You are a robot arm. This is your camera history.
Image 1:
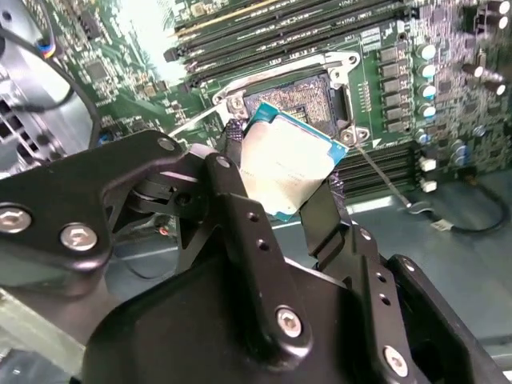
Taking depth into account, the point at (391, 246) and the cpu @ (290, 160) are 13.3 centimeters apart.
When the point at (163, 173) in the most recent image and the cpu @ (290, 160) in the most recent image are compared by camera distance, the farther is the cpu @ (290, 160) in the most recent image.
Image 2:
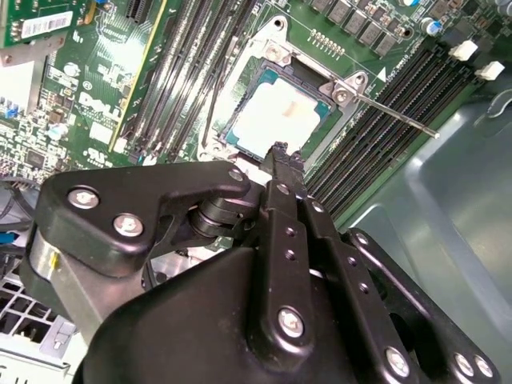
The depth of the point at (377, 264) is 10.7 centimeters.
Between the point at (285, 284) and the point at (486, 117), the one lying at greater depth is the point at (486, 117).
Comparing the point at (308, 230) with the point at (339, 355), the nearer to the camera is the point at (339, 355).
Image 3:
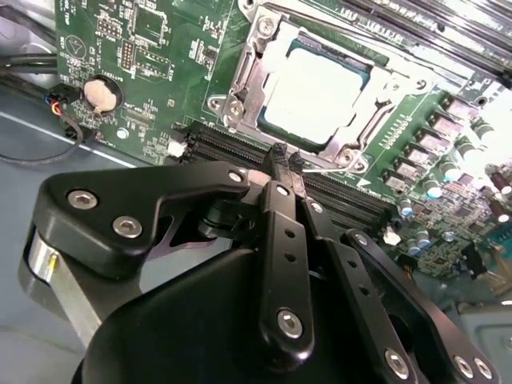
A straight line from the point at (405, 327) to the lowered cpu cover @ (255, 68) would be 13.2 centimeters long.
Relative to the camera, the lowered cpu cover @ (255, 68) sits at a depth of 16.2 centimeters.
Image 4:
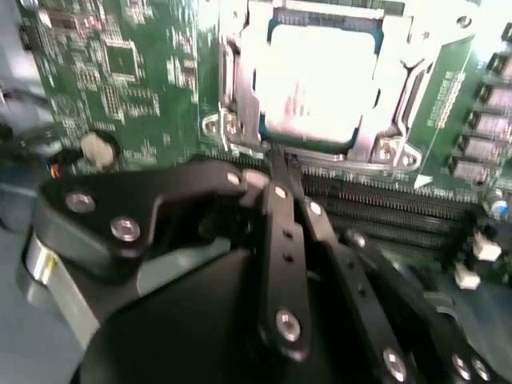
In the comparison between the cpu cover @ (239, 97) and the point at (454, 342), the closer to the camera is the point at (454, 342).
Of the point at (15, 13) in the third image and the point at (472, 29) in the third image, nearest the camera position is the point at (472, 29) in the third image.
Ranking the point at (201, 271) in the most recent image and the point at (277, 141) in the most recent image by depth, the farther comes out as the point at (277, 141) in the most recent image.
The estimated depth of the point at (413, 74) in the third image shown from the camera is 15.5 centimeters.
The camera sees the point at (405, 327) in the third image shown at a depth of 9.2 centimeters.
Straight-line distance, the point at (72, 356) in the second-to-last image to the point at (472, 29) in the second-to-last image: 21.9 centimeters.
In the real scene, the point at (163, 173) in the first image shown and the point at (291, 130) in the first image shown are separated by 6.1 centimeters, point to point.
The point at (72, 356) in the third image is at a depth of 12.7 centimeters.
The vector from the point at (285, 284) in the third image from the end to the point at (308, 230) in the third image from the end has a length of 4.2 centimeters.
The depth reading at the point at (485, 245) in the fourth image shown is 13.7 centimeters.
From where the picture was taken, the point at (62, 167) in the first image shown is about 7.4 centimeters away.
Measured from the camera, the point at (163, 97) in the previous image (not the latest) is 18.8 centimeters away.
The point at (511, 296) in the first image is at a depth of 17.6 centimeters.
